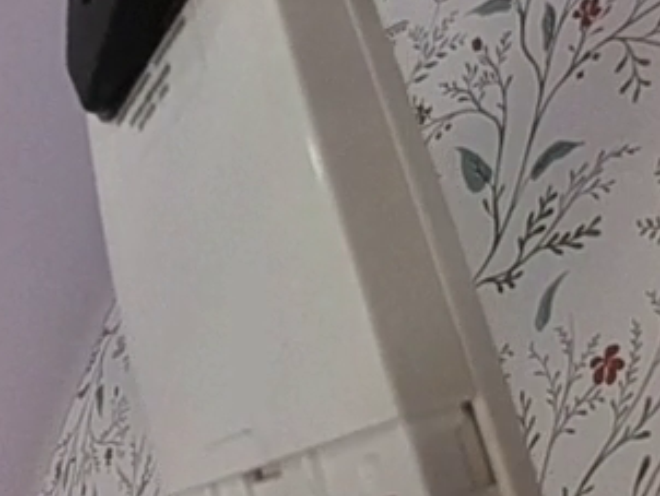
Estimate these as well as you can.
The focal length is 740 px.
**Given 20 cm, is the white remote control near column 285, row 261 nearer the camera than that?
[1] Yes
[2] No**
1

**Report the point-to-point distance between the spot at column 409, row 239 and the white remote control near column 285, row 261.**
1.3 cm.

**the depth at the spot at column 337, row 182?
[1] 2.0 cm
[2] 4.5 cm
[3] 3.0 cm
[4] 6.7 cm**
4

